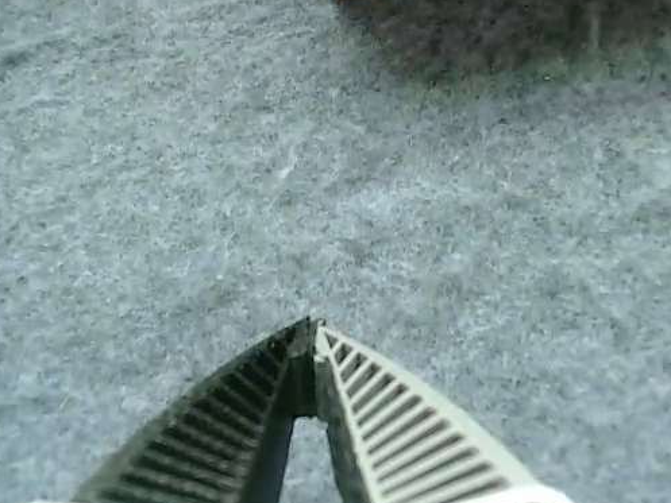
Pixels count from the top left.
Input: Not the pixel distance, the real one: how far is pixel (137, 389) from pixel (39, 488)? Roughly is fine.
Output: approximately 0.03 m
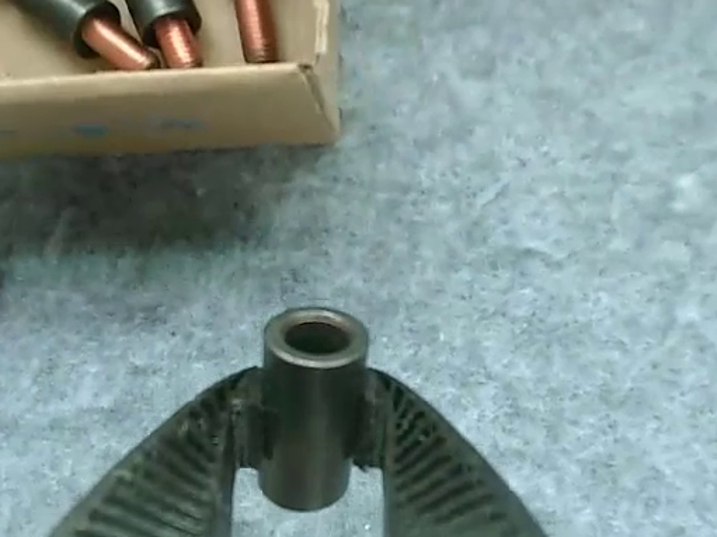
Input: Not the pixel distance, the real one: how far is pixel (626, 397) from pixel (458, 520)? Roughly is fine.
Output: approximately 0.10 m
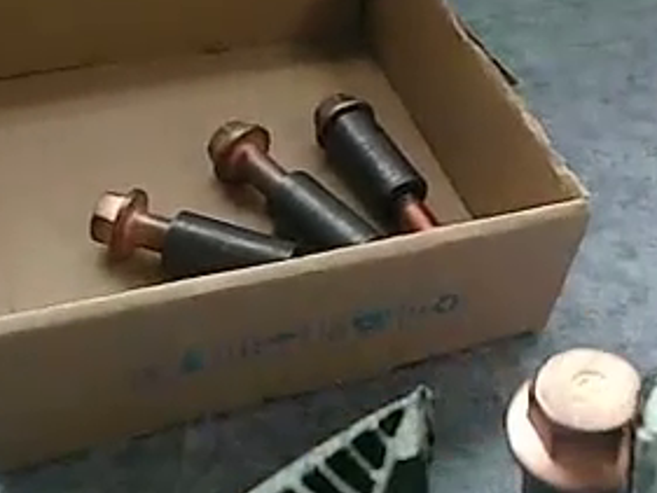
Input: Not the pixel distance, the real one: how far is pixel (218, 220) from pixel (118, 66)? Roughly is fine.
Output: approximately 0.09 m
